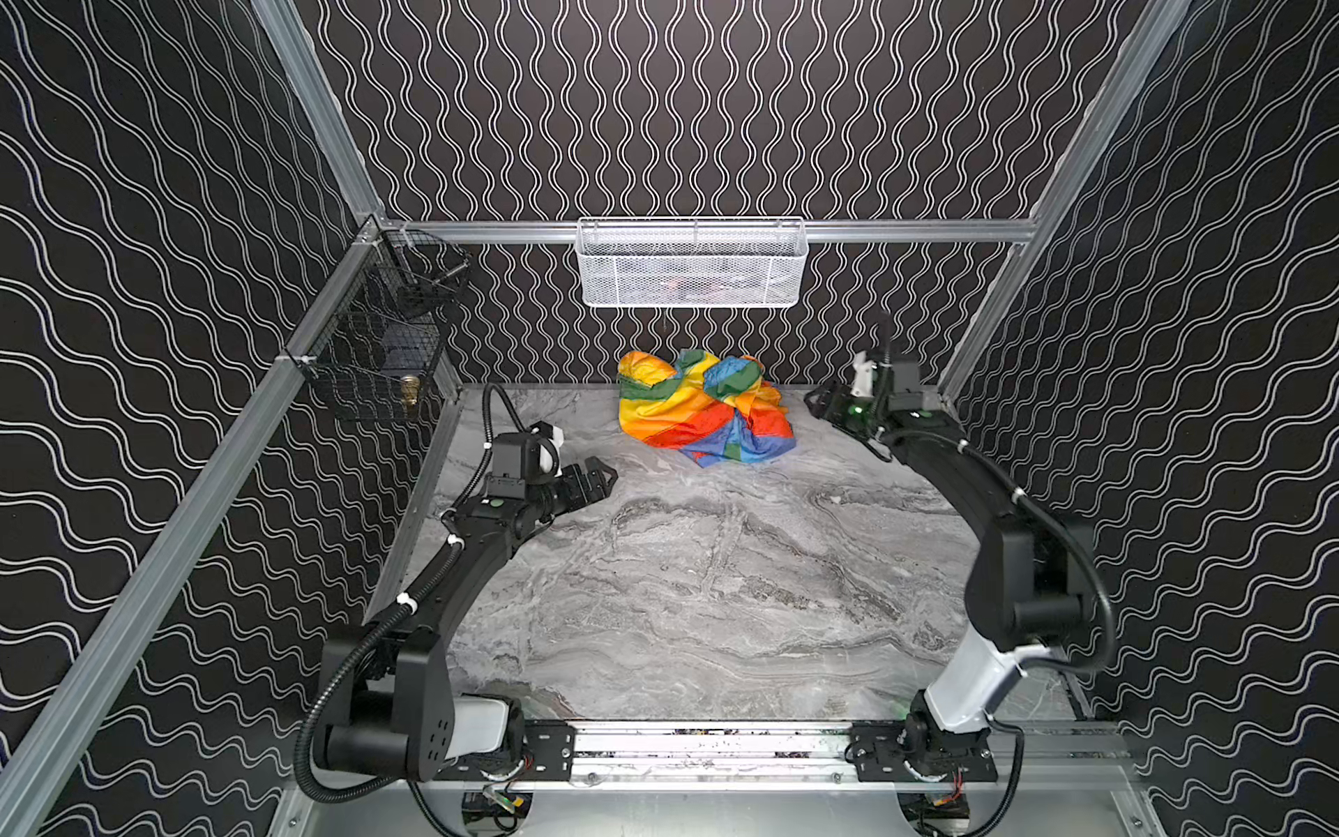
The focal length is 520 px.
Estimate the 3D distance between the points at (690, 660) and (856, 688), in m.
0.26
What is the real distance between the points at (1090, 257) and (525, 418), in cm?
108.7
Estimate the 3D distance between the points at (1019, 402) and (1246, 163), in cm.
48.1
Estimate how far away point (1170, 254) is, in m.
0.70
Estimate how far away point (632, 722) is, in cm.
78.5
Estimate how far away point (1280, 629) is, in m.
0.55
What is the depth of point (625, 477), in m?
1.07
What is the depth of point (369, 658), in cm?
45.4
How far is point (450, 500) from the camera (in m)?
1.03
